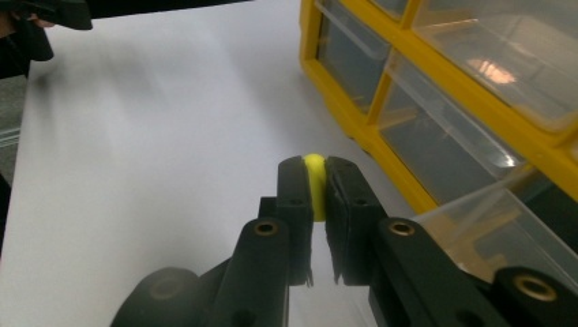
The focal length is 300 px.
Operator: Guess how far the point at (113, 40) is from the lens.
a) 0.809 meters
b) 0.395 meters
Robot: b
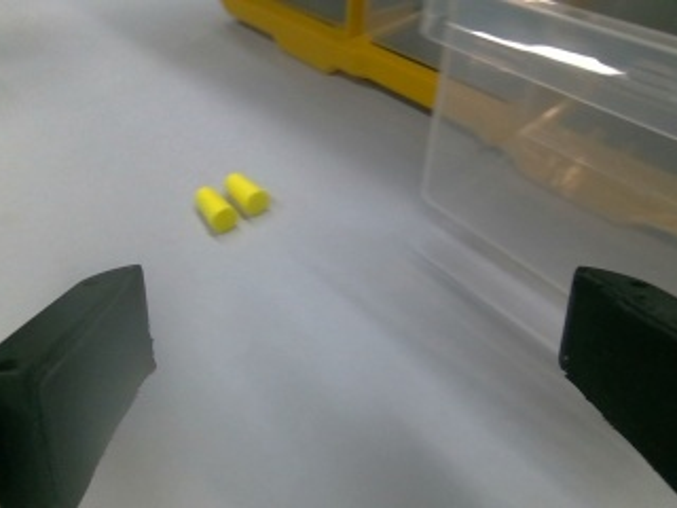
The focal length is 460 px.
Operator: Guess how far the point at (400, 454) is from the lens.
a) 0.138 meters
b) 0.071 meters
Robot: a
